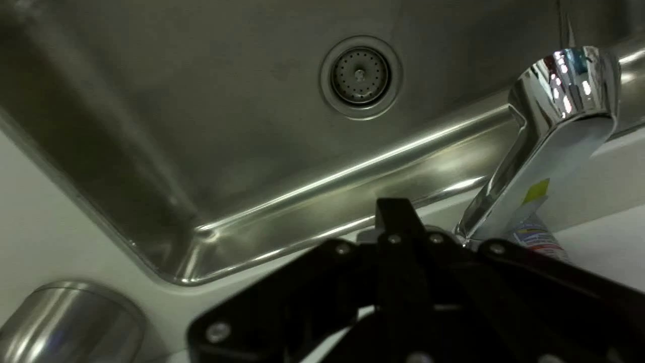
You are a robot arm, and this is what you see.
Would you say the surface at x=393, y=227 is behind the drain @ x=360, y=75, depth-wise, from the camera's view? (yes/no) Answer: no
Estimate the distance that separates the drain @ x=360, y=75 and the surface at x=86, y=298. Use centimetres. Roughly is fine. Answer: around 47 centimetres
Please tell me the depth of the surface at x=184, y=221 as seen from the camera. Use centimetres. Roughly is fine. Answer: around 59 centimetres
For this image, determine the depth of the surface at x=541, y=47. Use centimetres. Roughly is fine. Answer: around 49 centimetres
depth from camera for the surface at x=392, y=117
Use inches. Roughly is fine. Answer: around 21 inches
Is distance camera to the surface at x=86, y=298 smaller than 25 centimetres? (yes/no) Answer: no
